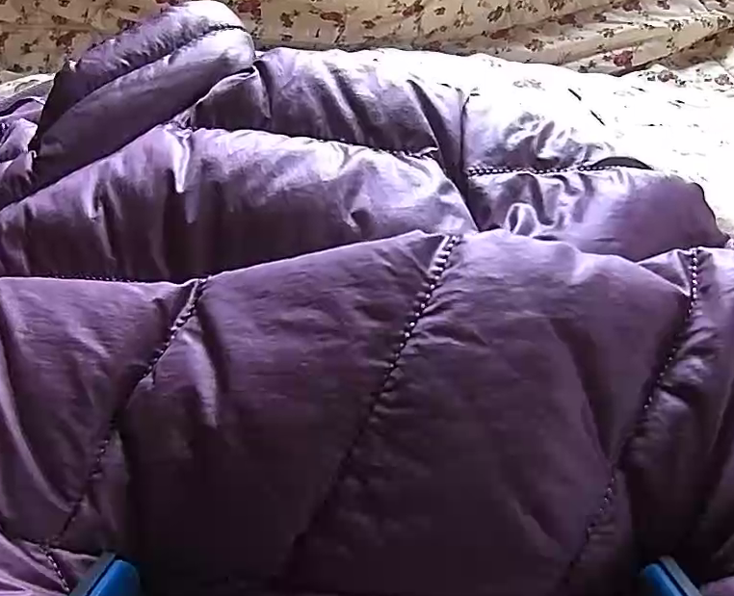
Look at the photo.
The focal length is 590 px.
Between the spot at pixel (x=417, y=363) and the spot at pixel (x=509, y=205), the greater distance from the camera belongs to the spot at pixel (x=509, y=205).
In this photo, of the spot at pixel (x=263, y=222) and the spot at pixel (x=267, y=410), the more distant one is the spot at pixel (x=263, y=222).
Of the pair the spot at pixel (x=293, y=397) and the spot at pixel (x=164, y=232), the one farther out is the spot at pixel (x=164, y=232).
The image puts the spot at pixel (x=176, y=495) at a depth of 10.5 cm.
